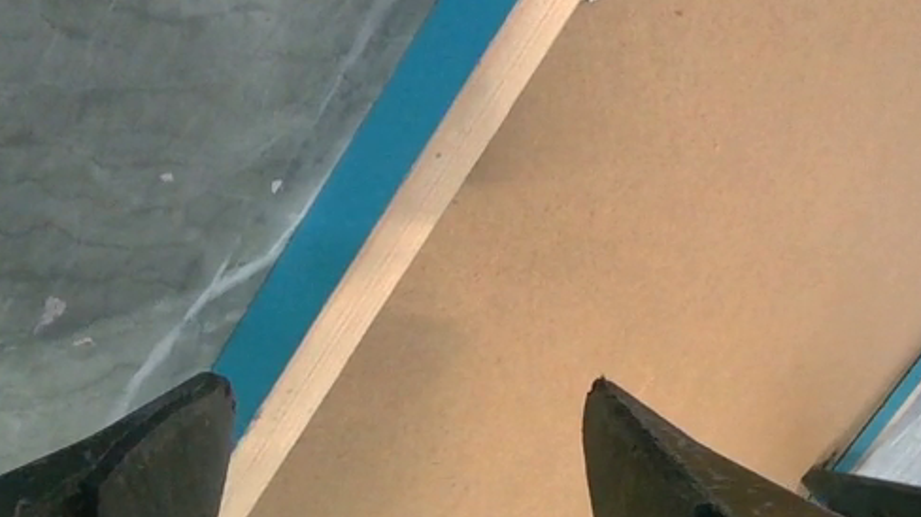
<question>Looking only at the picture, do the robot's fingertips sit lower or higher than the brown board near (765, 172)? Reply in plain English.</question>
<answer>In the picture, the robot's fingertips appear lower than the brown board near (765, 172).</answer>
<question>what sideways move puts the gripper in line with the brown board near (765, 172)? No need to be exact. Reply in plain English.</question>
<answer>Relative to the jaws, the side-to-side position of the brown board near (765, 172) is 109 mm right.</answer>
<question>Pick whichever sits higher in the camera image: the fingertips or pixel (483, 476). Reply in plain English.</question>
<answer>In the camera image, the fingertips appear higher than pixel (483, 476).</answer>
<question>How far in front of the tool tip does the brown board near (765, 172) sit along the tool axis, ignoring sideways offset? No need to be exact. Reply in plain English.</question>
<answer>The remaining forward travel before the fingers are even with the brown board near (765, 172) is 114 mm.</answer>
